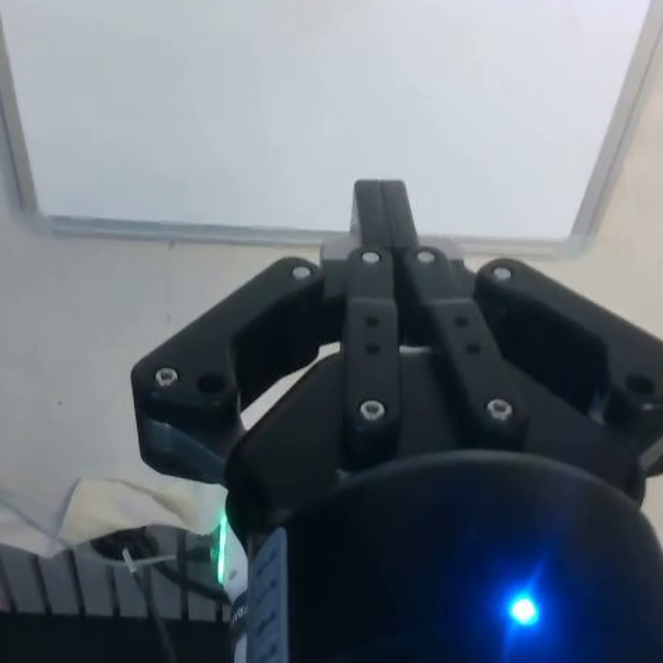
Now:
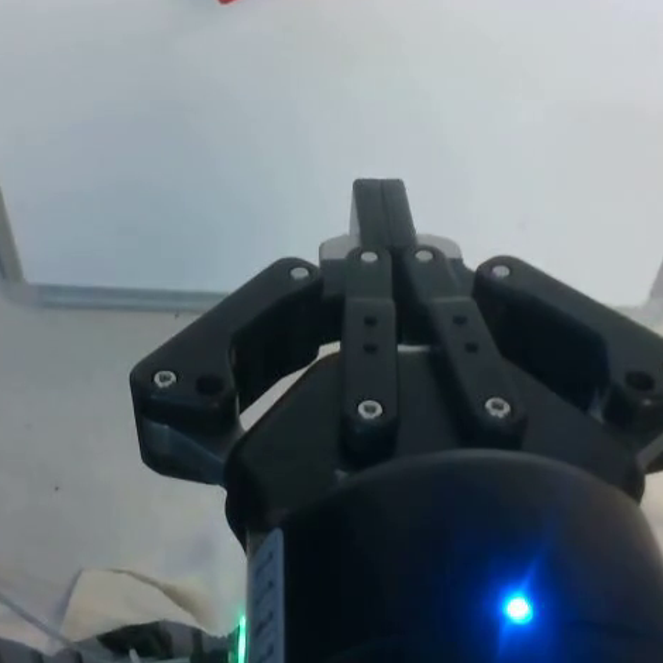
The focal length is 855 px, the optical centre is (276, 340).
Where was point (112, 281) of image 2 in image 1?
[116, 213]
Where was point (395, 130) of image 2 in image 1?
[362, 84]
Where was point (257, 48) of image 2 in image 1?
[247, 12]
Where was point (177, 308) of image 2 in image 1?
[173, 237]
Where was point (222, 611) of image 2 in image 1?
[206, 513]
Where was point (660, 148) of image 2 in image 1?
[580, 103]
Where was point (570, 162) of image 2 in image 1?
[506, 114]
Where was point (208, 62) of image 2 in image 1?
[205, 23]
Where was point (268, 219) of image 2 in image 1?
[253, 160]
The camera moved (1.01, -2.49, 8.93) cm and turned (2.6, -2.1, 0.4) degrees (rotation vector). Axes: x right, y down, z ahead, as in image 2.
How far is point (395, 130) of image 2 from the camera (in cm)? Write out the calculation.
Match in image 1: (362, 84)
Lens distortion: small
Corrected for the turn = (362, 84) rotated by (-2.6, 2.1, -0.4) degrees = (391, 124)
Shift in y = 124 - 130 = -6 px, too small to triangulate
Depth: about 44.0 cm
